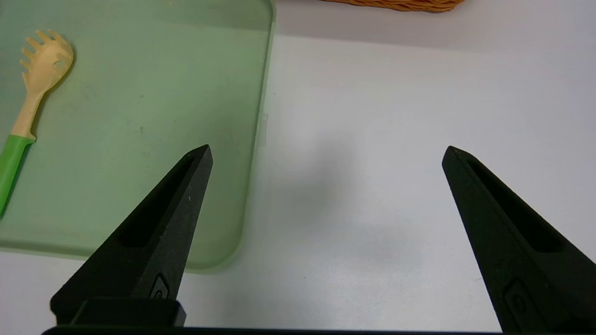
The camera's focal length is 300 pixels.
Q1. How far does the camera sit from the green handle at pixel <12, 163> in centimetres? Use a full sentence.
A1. From where the picture was taken, the green handle at pixel <12, 163> is about 25.6 cm away.

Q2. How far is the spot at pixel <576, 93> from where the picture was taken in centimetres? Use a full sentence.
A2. The camera is separated from the spot at pixel <576, 93> by 28.9 cm.

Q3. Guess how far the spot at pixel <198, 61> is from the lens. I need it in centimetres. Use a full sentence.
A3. From the viewpoint of this photo, the spot at pixel <198, 61> is 29.5 cm away.

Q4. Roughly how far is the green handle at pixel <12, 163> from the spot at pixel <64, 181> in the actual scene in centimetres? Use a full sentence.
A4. In the real scene, the green handle at pixel <12, 163> and the spot at pixel <64, 181> are separated by 4.3 cm, point to point.

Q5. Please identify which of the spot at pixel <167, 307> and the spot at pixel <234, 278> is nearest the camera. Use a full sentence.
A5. Of the spot at pixel <234, 278> and the spot at pixel <167, 307>, the one nearer the lens is the spot at pixel <167, 307>.

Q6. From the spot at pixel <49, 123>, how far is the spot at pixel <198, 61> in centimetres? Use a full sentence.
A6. The distance from the spot at pixel <49, 123> to the spot at pixel <198, 61> is 14.6 cm.

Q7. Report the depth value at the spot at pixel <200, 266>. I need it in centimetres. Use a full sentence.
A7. The spot at pixel <200, 266> is at a depth of 24.5 cm.

